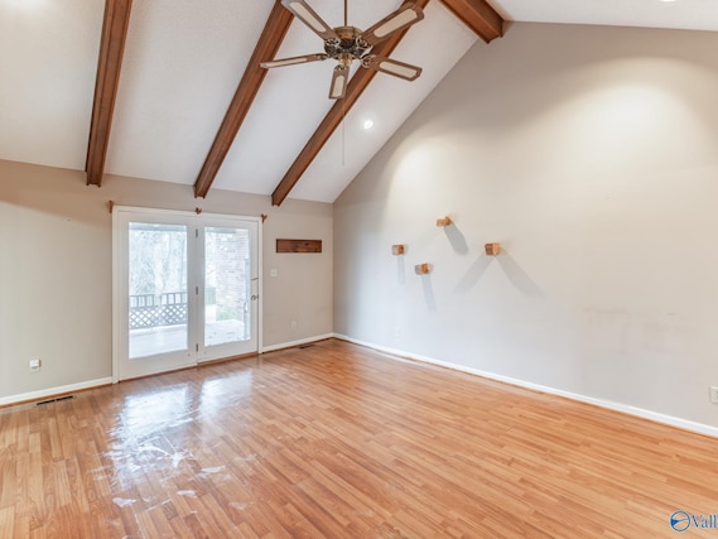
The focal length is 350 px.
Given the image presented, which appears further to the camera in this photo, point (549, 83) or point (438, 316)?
point (438, 316)

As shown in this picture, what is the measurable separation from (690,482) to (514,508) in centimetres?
133

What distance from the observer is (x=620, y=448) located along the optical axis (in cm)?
288

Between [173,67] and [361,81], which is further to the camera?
[361,81]

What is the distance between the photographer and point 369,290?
5.92 m

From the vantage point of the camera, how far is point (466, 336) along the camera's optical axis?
4651 mm

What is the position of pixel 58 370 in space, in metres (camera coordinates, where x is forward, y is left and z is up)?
(3.79, 3.39, -1.14)

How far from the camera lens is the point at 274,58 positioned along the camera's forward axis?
11.6 ft

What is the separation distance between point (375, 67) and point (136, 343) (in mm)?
4202

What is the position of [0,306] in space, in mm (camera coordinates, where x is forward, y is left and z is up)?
(3453, 3708, -379)

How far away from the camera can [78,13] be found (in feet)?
8.88

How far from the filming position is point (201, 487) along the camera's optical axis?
2.30 m

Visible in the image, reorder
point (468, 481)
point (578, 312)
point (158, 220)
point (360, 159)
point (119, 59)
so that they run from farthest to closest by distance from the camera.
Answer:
point (360, 159)
point (158, 220)
point (578, 312)
point (119, 59)
point (468, 481)

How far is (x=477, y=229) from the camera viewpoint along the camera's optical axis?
450cm

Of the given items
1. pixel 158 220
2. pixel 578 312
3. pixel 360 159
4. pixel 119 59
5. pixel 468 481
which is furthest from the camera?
pixel 360 159

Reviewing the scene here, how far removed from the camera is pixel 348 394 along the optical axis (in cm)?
393

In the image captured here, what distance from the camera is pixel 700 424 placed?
3.14 metres

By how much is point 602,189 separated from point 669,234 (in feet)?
2.25

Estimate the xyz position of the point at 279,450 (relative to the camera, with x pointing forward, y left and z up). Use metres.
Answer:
(2.78, 0.64, -1.45)

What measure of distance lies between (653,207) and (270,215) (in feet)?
15.7

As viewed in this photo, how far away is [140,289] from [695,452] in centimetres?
572

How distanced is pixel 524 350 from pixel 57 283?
5.36 metres

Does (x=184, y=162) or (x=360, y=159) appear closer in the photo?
(x=184, y=162)
